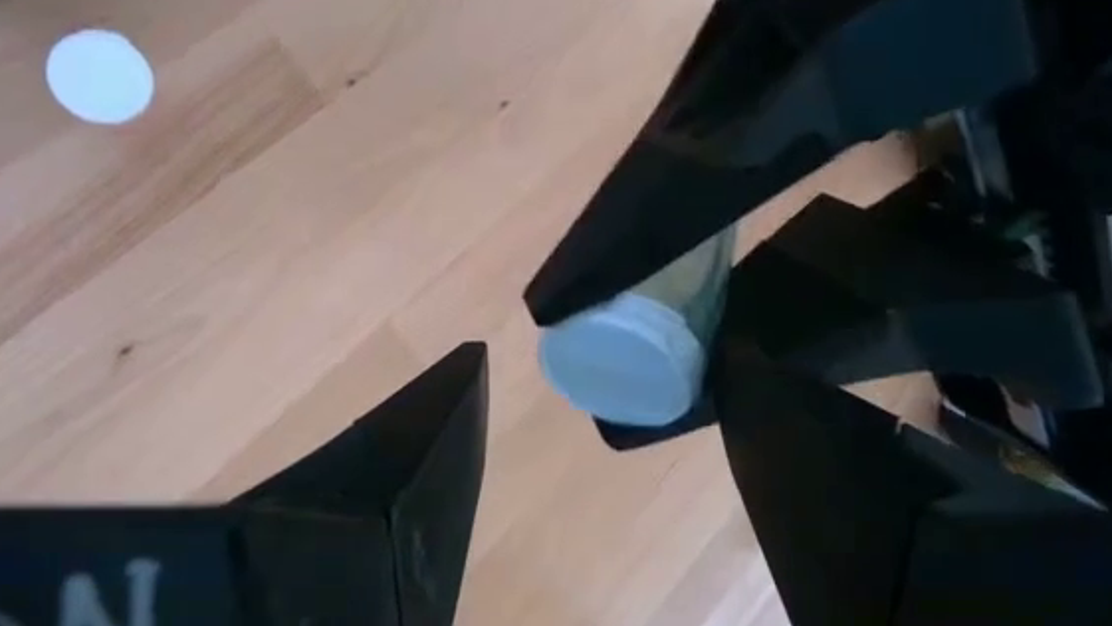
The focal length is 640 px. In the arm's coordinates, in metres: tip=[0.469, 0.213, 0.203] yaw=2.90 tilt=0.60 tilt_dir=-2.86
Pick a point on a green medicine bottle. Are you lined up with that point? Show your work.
Green medicine bottle: at (647, 339)
Going straight down, the gripper lands at: (601, 382)
Error right in the picture ≈ 0.002 m
Error up in the picture ≈ 0.009 m
Picture right, in the arm's axes = (cos(yaw), sin(yaw)) = (cos(2.90), sin(2.90)) = (-0.971, 0.239)
Picture up, in the arm's axes = (-sin(yaw), cos(yaw)) = (-0.239, -0.971)
Move = error right · picture right + error up · picture up = 0.002 · (-0.971, 0.239) + 0.009 · (-0.239, -0.971) = (-0.004, -0.008) m
Target = tip + move = (0.469, 0.213) + (-0.004, -0.008) = (0.465, 0.205) m
Length of the move = √((-0.004)² + (-0.008)²) = 0.009 m
Lined up (within 0.02 m)? 0.009 < 0.02, so yes
